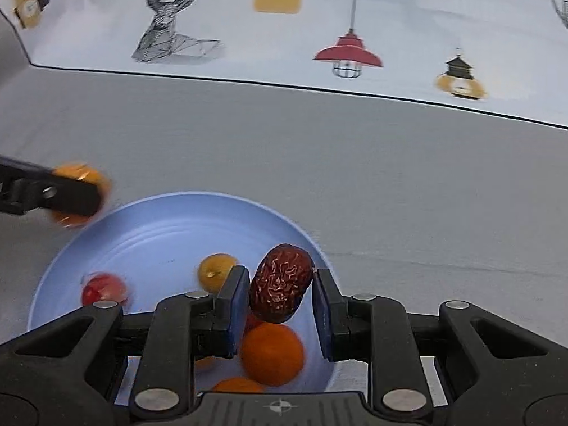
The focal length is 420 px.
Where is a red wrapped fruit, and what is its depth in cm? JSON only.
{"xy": [99, 289], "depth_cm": 24.6}
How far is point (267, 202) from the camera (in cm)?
33.7
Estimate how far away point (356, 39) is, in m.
0.493
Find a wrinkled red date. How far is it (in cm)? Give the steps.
Position in the image: (279, 281)
Endpoints: (255, 271), (303, 295)
Apparent size = √((303 − 255)² + (295 − 271)²) = 54 px
True size ≈ 1.8 cm
Depth = focal length × true size / apparent size = 420 × 1.8 / 54 = 14.0 cm
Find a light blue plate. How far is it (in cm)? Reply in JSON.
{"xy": [172, 218], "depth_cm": 30.6}
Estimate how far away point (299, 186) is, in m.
0.350
